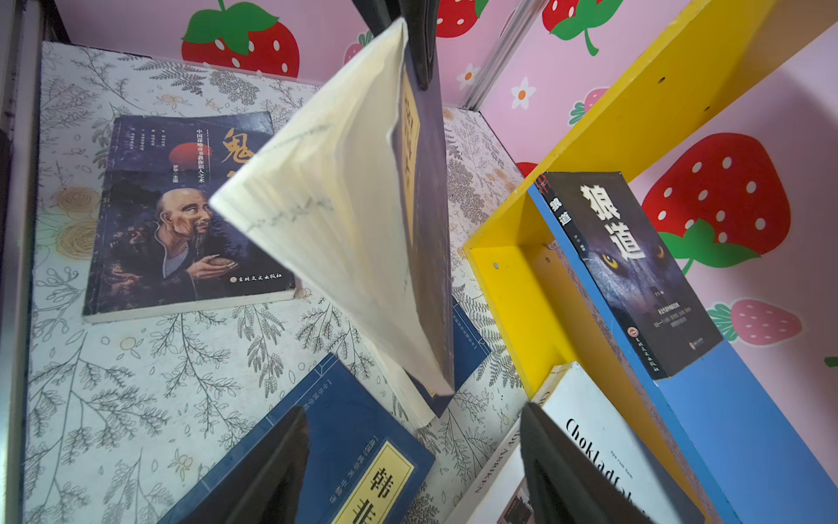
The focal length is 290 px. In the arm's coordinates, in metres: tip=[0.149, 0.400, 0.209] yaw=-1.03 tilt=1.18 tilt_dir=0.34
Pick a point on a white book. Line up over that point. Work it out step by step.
White book: pixel (568, 397)
Going straight down, the gripper lands at: (303, 472)
Offset right in the picture: about 0.258 m
Offset up in the picture: about 0.064 m
Picture right, in the arm's axes = (cos(yaw), sin(yaw)) = (cos(-1.03), sin(-1.03)) = (0.515, -0.857)
Picture up, in the arm's axes = (-sin(yaw), cos(yaw)) = (0.857, 0.515)
Move = offset right * picture right + offset up * picture up = 0.258 * (0.515, -0.857) + 0.064 * (0.857, 0.515) = (0.188, -0.188) m
Target = tip + move = (0.149, 0.400) + (0.188, -0.188) = (0.337, 0.212) m
Length of the move = sqrt(0.188^2 + (-0.188)^2) = 0.266 m
Lined up already (within 0.02 m)? 0.266 >= 0.02, so no
